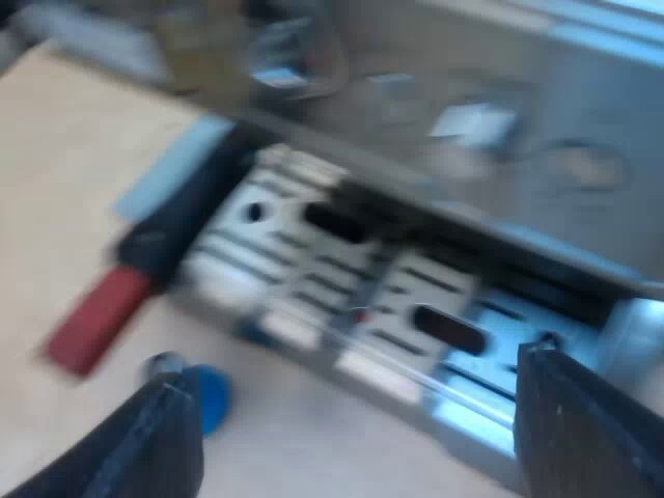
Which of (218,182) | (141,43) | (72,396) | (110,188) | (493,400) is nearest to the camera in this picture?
(141,43)

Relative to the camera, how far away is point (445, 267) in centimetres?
41.6

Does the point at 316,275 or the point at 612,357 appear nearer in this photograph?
the point at 612,357

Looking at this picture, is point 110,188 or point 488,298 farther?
point 110,188

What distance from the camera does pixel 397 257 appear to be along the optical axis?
425mm

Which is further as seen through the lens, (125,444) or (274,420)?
(274,420)

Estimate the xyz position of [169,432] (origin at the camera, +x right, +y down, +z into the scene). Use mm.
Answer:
(-26, 26, 97)

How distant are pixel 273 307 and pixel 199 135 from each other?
17.8 centimetres

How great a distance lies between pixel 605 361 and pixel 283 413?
209 millimetres

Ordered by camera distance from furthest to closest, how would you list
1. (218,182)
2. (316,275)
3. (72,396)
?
(72,396) > (316,275) > (218,182)

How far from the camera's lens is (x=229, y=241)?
0.450m

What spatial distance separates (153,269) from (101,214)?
1.016ft

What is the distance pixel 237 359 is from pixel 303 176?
0.143 metres

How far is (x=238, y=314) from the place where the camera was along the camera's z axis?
0.424 meters

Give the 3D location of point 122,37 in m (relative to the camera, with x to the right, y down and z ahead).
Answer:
(-0.090, -0.092, 0.263)

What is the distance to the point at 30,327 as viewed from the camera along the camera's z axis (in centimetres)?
50.3

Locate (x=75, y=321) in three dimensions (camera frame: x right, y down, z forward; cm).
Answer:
(-11.2, 2.5, 26.8)

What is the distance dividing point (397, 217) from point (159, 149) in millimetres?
261

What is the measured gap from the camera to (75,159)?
0.593m

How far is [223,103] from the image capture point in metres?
0.259

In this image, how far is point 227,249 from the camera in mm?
446

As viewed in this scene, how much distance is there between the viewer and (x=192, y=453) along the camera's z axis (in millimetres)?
109

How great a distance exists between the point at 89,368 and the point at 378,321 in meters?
0.188
